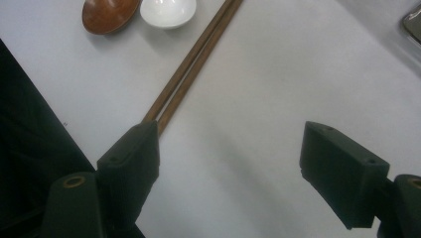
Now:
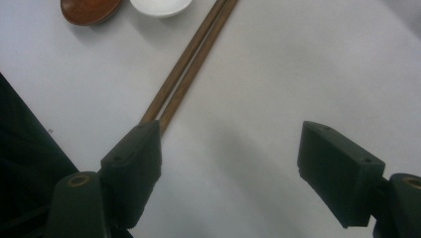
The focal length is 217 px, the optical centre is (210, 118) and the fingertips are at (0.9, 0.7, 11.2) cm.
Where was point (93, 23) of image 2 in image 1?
[108, 33]
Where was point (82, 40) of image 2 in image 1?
[98, 47]
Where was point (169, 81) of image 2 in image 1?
[171, 83]
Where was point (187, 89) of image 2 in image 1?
[186, 90]
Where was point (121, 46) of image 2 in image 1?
[131, 52]
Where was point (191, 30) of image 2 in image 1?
[192, 40]
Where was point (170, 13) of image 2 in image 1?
[174, 25]
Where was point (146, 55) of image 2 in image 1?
[152, 60]
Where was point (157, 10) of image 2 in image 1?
[163, 23]
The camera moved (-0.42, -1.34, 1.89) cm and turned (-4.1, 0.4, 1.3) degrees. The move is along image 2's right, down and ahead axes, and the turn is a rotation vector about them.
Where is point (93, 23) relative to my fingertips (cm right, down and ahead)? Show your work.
Same point in image 1: (108, 33)
Lens distortion: small
Without the rotation = (108, 33) rotated by (4.1, -0.4, -1.3) degrees = (101, 17)
Parallax in x = 101 − 93 = 8 px, too small to triangulate
Estimated depth ≈ 14.0 cm
Right of the camera ≈ -7.6 cm
Down from the camera ≈ -6.3 cm
From the fingertips = (right, down, depth) − fingertips = (-7.6, -6.3, 14.0) − (0.9, 0.7, 11.2) = (-8.5, -7.0, 2.8) cm
Between the fingers? no
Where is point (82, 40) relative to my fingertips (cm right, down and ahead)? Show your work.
Same point in image 1: (98, 47)
Lens distortion: small
Without the rotation = (98, 47) rotated by (4.1, -0.4, -1.3) degrees = (91, 32)
Parallax in x = 91 − 82 = 9 px, too small to triangulate
Estimated depth ≈ 15.3 cm
Right of the camera = (x − centre x) × depth / focal length = (82 − 210) × 15.3 / 217 = -9.0 cm
Down from the camera = (y − centre y) × depth / focal length = (40 − 118) × 15.3 / 217 = -5.5 cm
From the fingertips = (right, down, depth) − fingertips = (-9.0, -5.5, 15.3) − (0.9, 0.7, 11.2) = (-9.9, -6.2, 4.1) cm
Between the fingers? no
